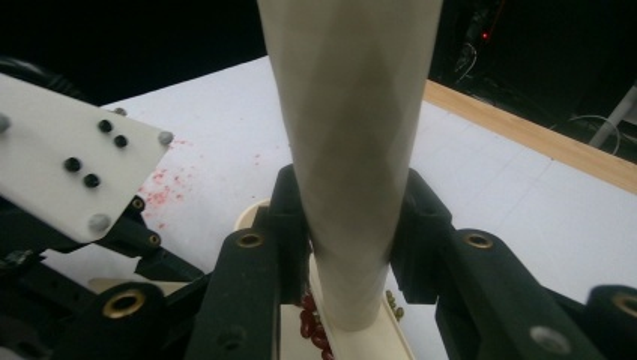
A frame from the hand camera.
Estimate the distance that separates the cream tapered stick @ (353, 135) and the point at (161, 219). I need it in meters. Answer: 0.243
the camera and the point at (577, 29) more than 2 m apart? Answer: No.
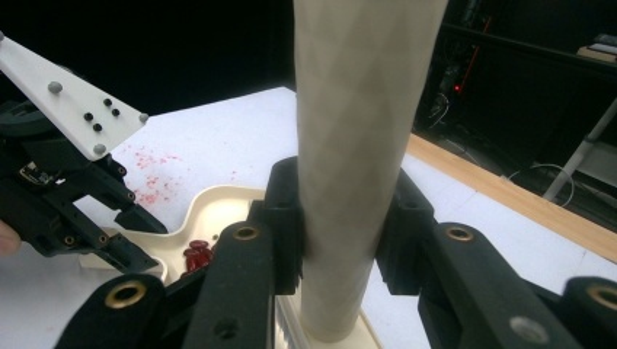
Estimate the distance that separates the thick cream brush handle @ (357, 146) and the point at (51, 224). I need it in meters. Answer: 0.208
the camera and the point at (267, 45) more than 3 m apart? Answer: No.
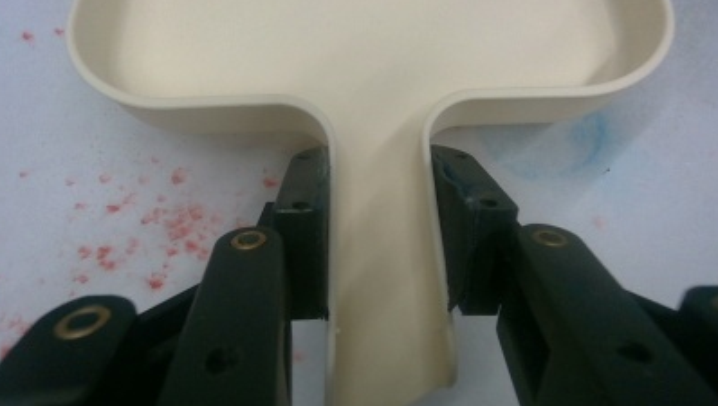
Estimate the distance that separates the point at (388, 350) and the point at (156, 284). I need it in meters. Answer: 0.085
the camera and the dustpan handle @ (379, 260) more than 0.066 m apart? Answer: Yes.
